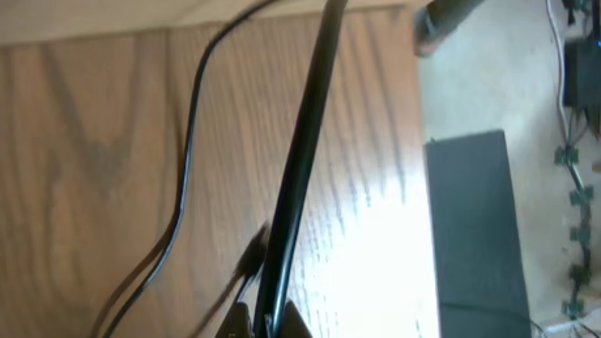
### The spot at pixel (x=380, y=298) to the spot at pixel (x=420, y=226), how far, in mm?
65 millimetres

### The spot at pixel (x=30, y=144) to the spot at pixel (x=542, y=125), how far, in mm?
1486 millimetres

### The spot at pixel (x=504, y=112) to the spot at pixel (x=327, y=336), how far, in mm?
1230 millimetres

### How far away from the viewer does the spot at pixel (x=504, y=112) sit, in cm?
136.6 centimetres

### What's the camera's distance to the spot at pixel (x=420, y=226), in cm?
34.8 centimetres

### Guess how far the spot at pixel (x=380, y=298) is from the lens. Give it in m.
0.342 metres

